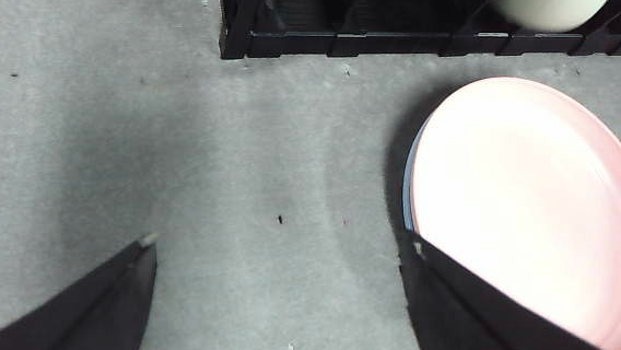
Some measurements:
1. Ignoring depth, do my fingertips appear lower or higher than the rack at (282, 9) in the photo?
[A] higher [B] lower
[B] lower
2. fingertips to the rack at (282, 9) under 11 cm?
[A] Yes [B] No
[B] No
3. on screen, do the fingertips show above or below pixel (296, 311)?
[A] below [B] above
[B] above
